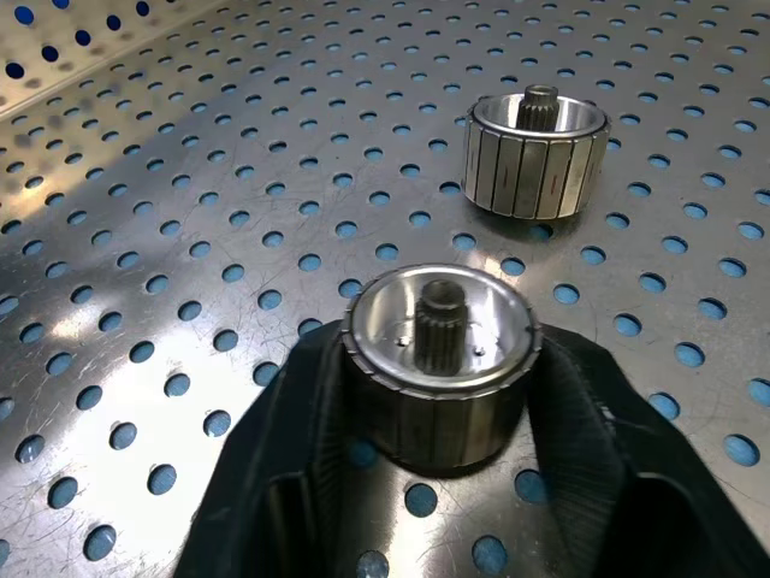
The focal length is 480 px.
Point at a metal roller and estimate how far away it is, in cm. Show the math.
Location: (535, 143)
Edges: (466, 148), (603, 155)
Apparent size = √((603 − 466)² + (155 − 148)²) = 137 px
Actual size ≈ 3.4 cm
Distance = focal length × actual size / apparent size = 480 × 3.4 / 137 = 11.9 cm
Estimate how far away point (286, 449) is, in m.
0.061
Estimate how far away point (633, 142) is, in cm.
15.2
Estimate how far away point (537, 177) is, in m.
0.119
